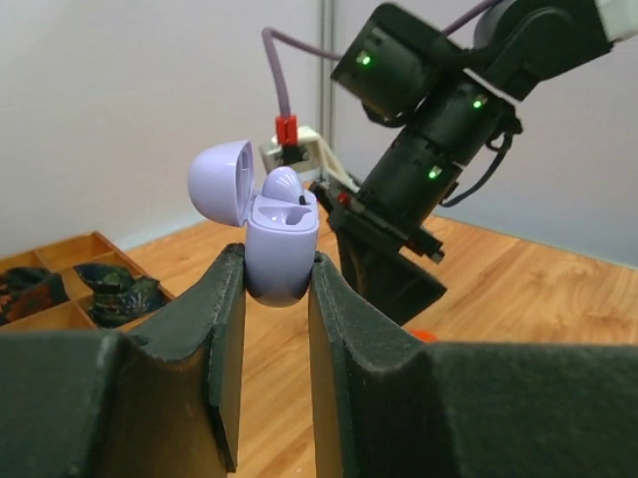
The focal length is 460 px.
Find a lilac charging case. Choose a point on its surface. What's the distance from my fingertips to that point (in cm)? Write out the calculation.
Where the fingertips would meet: at (277, 259), depth ~ 14.9 cm
Lilac charging case: at (281, 224), depth ~ 12.4 cm
Forward = object depth - fingertip depth = 12.4 - 14.9 = -2.5 cm
Right of the fingertips ~ 0.1 cm
Down from the fingertips ~ -1.2 cm
Straight-line distance = sqrt(forward**2 + right**2 + down**2) = sqrt((-2.5)**2 + 0.1**2 + (-1.2)**2) = 2.8 cm
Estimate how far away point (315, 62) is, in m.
0.991
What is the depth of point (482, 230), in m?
0.761
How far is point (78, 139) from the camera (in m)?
0.658
